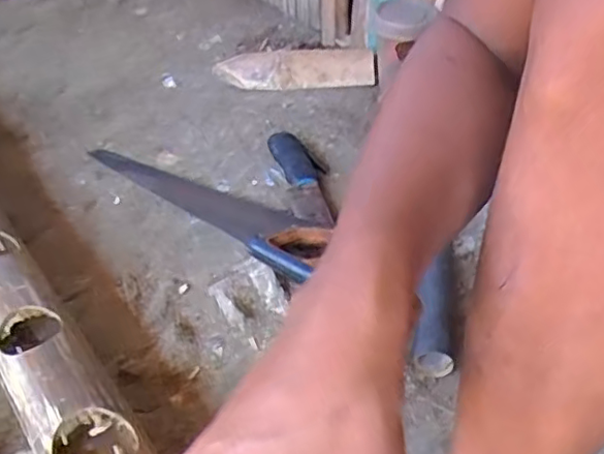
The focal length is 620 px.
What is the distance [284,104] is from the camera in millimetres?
1102

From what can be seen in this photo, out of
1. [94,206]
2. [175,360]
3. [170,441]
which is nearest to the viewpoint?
[170,441]

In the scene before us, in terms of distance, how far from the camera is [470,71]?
0.31 metres

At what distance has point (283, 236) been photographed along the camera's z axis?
2.483 feet

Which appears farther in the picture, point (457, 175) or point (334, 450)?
point (457, 175)

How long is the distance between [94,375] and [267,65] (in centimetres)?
73.5

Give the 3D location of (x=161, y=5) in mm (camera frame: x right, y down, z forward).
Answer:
(-339, -537, 1573)

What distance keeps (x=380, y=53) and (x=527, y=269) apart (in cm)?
93.2

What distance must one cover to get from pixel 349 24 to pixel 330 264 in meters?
1.15

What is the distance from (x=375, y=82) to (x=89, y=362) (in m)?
0.77

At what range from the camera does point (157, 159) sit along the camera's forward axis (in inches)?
38.31

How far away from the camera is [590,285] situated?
0.797ft

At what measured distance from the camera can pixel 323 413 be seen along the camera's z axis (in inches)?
7.90

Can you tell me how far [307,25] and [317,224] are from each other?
742 mm

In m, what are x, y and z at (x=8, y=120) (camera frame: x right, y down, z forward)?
(-0.491, -0.178, 1.100)

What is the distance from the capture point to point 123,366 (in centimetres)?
64.4

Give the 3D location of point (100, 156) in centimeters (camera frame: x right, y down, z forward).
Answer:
(-30.2, -10.5, 97.1)

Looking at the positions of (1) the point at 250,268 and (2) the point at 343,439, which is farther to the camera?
(1) the point at 250,268

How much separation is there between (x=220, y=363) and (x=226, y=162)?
0.40m

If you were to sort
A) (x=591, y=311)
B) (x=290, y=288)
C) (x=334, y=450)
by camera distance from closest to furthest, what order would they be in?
(x=334, y=450), (x=591, y=311), (x=290, y=288)

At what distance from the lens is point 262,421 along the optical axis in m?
0.20

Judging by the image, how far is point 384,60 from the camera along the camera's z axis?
3.670ft
